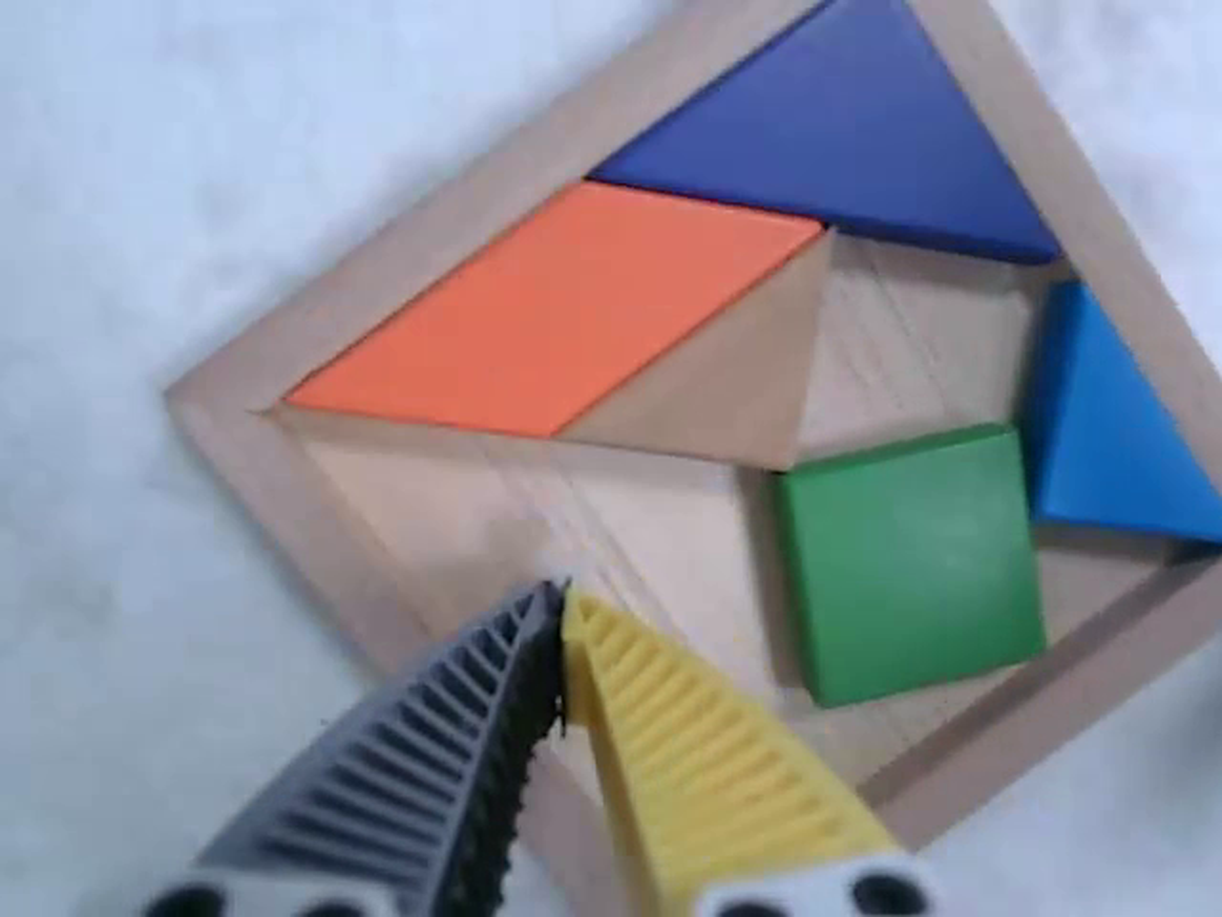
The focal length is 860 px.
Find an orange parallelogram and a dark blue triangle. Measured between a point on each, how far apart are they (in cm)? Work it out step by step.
Orange parallelogram: at (556, 308), depth ≈ 13.0 cm
Dark blue triangle: at (841, 125), depth ≈ 13.1 cm
Offset in the image plane ≈ 5.1 cm
Depth offset = 13.1 - 13.0 = 0.1 cm
Straight-line distance = √(offset in the image plane² + depth offset²) = √(5.1² + 0.1²) = 5.1 cm
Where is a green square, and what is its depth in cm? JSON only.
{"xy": [907, 554], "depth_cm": 13.6}
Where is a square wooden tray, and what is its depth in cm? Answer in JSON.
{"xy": [231, 409], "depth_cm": 12.6}
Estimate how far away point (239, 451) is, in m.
0.127
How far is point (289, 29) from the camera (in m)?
0.126
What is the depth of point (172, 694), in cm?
13.1
